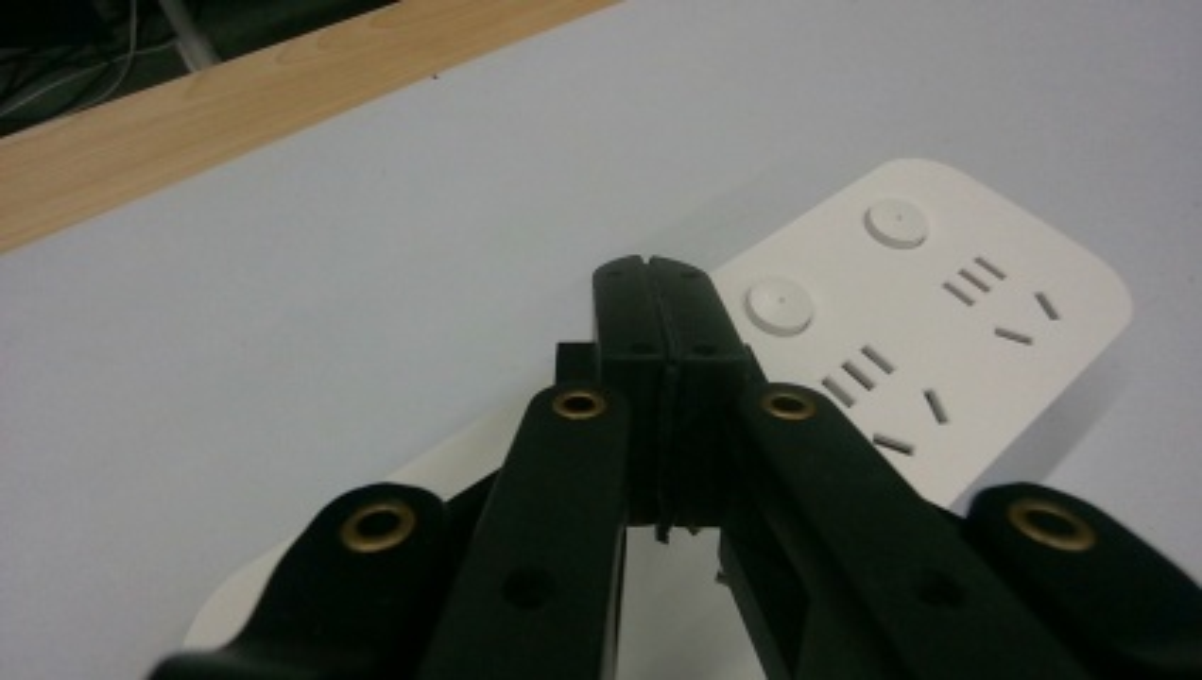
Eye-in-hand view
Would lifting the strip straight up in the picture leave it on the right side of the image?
yes
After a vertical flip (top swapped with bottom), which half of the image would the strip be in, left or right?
right
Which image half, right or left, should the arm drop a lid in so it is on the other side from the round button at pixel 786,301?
left
